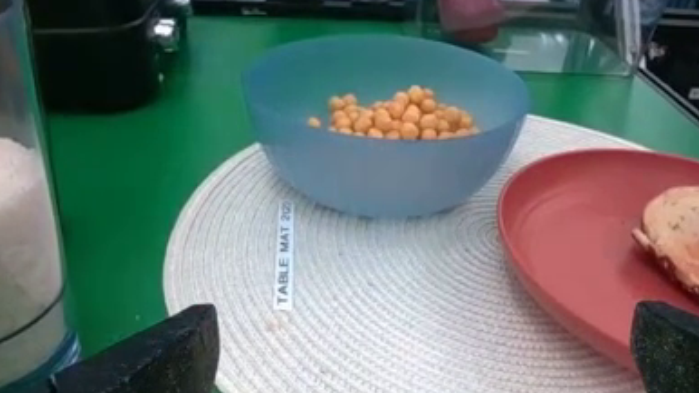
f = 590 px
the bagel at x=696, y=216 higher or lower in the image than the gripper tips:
Higher.
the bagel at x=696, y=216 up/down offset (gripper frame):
Down by 5 centimetres.
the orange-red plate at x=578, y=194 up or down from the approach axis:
Down.
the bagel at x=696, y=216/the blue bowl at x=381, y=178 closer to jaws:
The blue bowl.
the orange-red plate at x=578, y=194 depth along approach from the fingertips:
25 centimetres.
